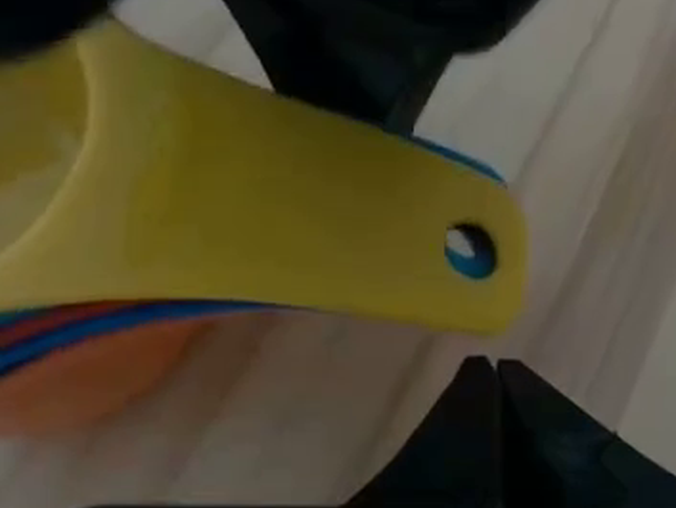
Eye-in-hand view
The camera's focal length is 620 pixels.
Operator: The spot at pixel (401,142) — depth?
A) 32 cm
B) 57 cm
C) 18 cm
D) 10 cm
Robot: D
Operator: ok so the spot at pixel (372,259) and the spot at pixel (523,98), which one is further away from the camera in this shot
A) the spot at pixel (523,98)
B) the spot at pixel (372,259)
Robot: A
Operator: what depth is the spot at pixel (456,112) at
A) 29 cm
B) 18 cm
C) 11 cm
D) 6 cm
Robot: B
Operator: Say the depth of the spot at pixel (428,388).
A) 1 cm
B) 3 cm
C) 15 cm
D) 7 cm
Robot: C
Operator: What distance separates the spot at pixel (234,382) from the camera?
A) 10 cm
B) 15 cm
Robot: B
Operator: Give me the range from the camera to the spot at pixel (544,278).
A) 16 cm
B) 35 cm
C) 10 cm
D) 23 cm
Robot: A
